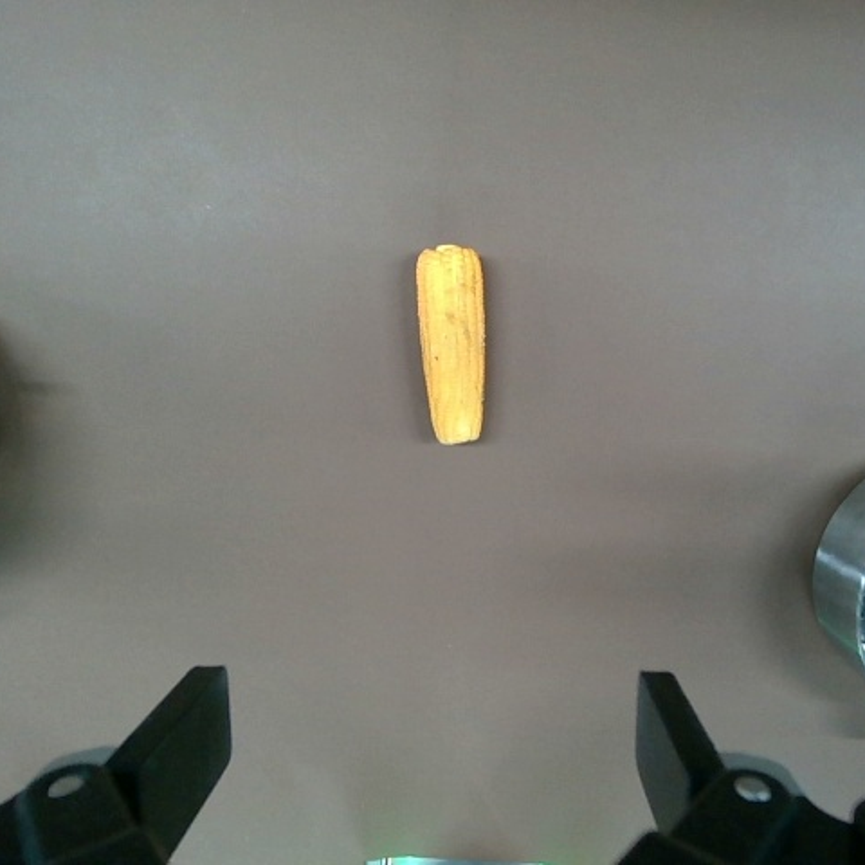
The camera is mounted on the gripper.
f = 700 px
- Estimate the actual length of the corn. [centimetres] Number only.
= 15
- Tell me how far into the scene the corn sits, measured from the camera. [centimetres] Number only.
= 52
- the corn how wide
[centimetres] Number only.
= 5
